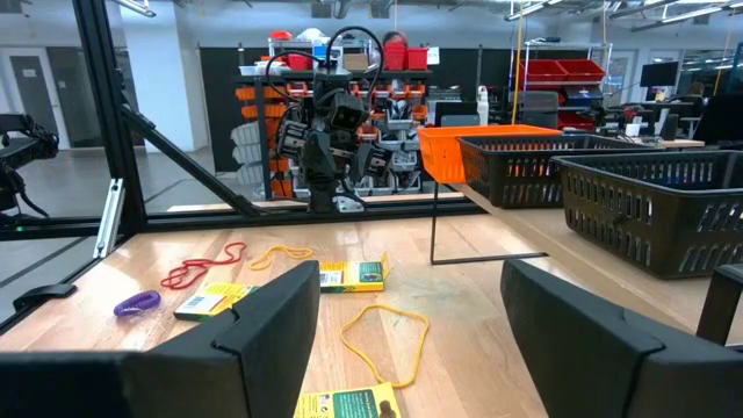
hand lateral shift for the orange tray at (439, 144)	Right 2.5 inches
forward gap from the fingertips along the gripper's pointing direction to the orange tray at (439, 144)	13.3 inches
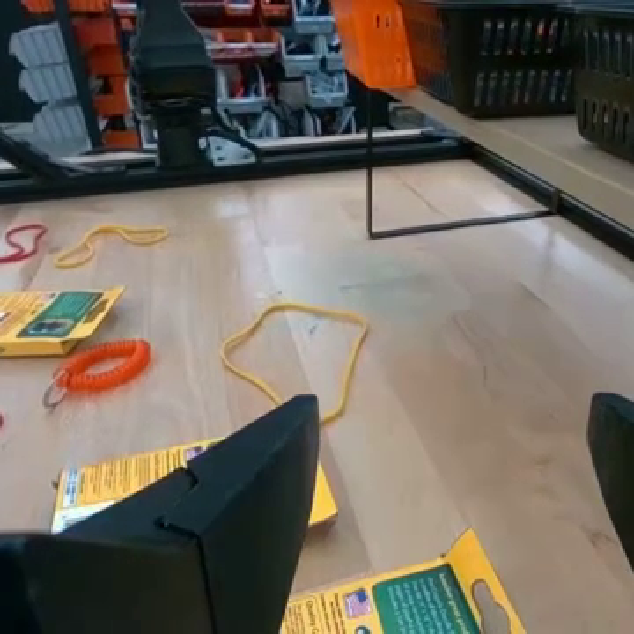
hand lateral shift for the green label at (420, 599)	Left 0.1 inches
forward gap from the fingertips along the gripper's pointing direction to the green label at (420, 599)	2.8 inches
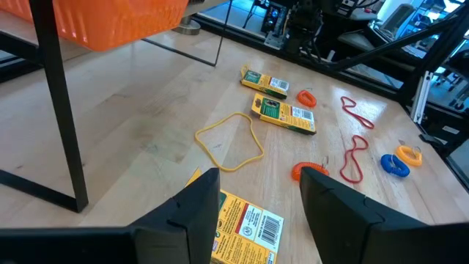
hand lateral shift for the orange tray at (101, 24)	Left 3.2 inches
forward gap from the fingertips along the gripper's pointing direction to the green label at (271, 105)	12.5 inches
